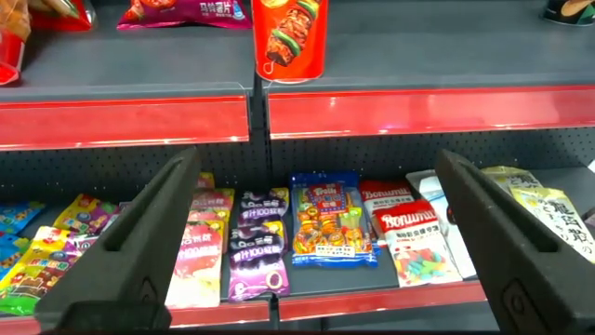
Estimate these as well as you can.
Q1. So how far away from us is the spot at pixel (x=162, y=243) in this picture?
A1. 3.4 inches

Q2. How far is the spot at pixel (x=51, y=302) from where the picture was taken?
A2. 2.5 inches

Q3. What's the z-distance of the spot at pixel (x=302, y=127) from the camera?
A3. 10.5 inches

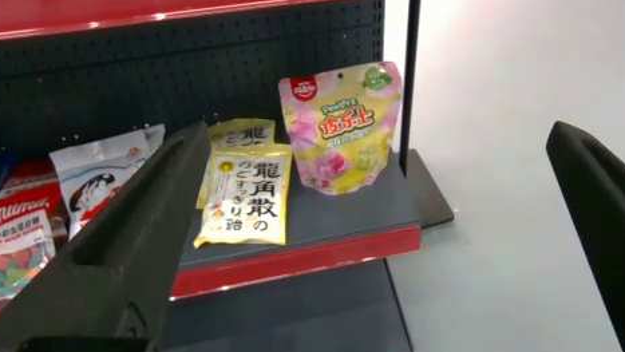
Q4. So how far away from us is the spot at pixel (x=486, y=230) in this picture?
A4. 48.6 inches

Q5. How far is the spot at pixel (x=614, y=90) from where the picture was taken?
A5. 62.8 inches

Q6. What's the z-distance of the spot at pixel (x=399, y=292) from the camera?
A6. 44.7 inches

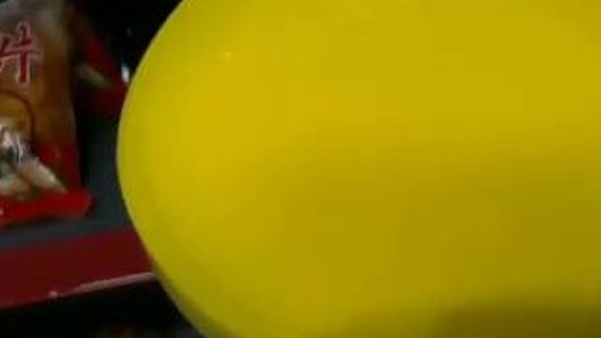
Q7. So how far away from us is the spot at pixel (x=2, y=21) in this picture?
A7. 20.6 inches

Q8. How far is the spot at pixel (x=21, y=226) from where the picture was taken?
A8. 18.6 inches

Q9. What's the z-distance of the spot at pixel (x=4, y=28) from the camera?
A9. 20.4 inches

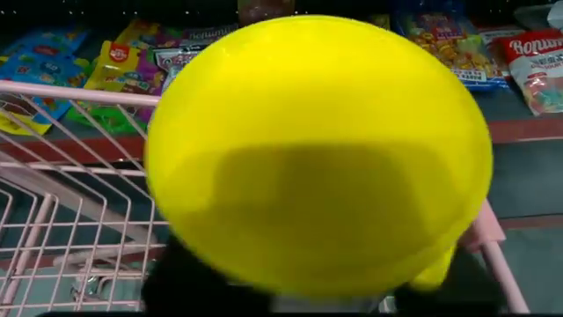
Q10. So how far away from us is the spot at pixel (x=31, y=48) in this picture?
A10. 19.1 inches

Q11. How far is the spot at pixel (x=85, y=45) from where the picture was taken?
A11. 20.5 inches

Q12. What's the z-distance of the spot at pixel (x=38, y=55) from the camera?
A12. 18.9 inches

